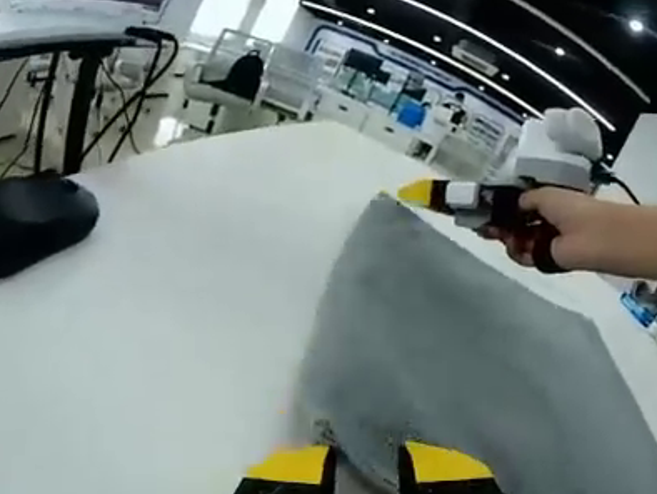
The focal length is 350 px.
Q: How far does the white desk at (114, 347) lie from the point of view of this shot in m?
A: ~0.134 meters
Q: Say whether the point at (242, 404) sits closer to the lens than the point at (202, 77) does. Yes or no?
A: yes
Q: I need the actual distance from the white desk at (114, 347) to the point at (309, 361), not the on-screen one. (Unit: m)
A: ~0.099 meters
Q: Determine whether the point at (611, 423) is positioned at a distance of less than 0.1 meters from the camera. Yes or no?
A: no
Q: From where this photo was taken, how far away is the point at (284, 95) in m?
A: ~2.652 meters
